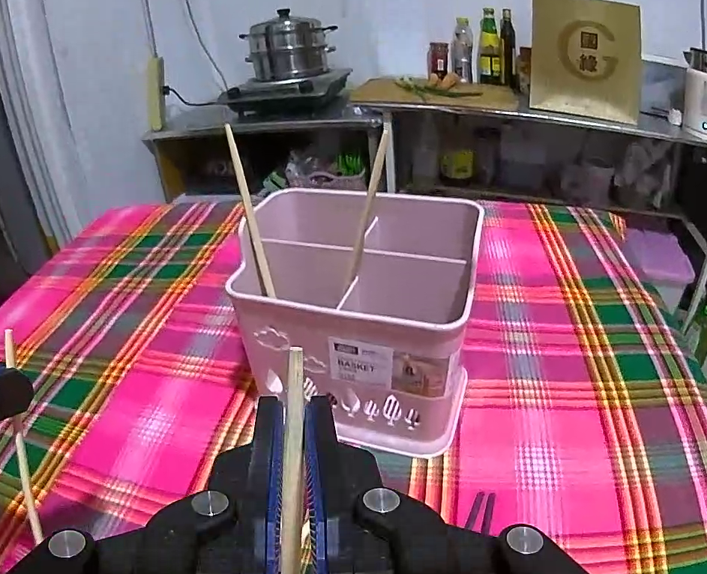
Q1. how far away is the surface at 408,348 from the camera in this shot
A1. Approximately 24.6 cm.

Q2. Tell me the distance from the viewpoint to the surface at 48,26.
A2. Approximately 84.9 cm.

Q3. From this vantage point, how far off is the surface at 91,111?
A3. Approximately 105.1 cm.

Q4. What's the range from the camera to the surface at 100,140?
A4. Approximately 110.7 cm.

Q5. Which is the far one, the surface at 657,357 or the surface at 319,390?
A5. The surface at 657,357.

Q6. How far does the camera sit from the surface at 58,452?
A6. Approximately 28.9 cm.

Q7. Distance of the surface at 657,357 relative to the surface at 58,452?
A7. Approximately 50.5 cm.

